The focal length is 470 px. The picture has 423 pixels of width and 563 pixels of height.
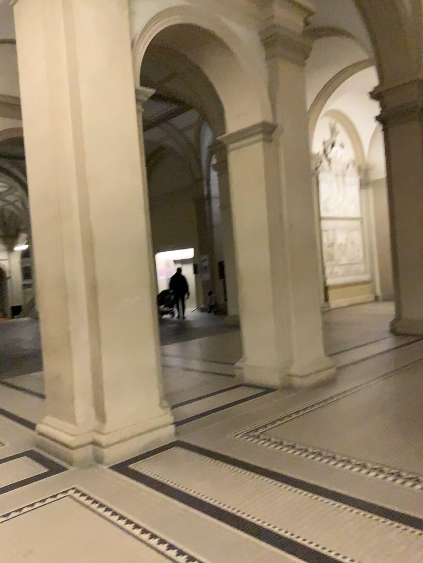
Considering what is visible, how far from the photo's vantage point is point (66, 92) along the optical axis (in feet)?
12.4

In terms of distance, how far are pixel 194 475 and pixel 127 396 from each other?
93 cm

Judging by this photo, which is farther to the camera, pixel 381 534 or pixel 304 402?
pixel 304 402

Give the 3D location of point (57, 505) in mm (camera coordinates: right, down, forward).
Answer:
(-972, 1464, 2973)

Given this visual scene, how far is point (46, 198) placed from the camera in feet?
12.6

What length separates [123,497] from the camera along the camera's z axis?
9.91ft

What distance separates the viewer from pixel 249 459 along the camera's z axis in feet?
11.2

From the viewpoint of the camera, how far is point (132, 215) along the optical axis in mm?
3994

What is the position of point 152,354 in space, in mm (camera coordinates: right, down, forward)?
(-506, 682, 4051)

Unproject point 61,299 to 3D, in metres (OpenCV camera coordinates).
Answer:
(-1.25, 0.20, 3.93)

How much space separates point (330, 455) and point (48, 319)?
98.2 inches

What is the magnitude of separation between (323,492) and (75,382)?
2155 millimetres

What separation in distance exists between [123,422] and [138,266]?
1296mm

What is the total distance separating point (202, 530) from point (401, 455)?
161cm

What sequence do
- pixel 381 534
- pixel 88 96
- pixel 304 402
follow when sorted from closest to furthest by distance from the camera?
pixel 381 534 → pixel 88 96 → pixel 304 402

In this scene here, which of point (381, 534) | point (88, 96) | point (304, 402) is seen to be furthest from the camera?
point (304, 402)

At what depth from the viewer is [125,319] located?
3926mm

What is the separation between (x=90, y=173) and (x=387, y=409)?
3345 millimetres

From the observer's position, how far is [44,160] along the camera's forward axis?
3.85 meters

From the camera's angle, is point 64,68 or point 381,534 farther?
point 64,68

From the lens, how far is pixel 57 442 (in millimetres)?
4008

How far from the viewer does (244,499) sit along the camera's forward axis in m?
2.85
